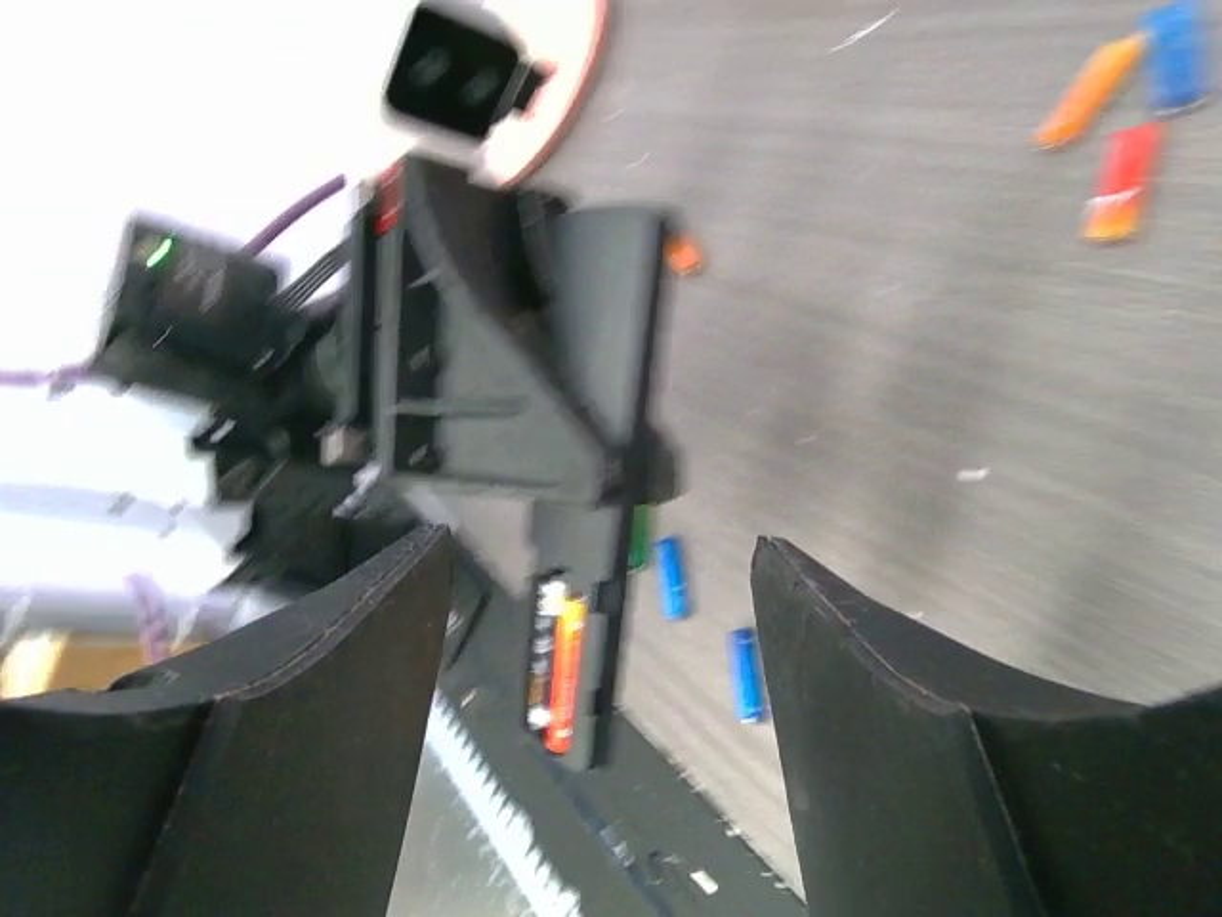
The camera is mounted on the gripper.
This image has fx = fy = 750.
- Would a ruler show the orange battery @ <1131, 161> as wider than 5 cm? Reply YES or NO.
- NO
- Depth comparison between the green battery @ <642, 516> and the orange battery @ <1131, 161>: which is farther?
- the orange battery
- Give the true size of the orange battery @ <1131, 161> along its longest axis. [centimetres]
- 4.2 cm
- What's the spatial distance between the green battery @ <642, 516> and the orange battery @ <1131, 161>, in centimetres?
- 23.2 cm
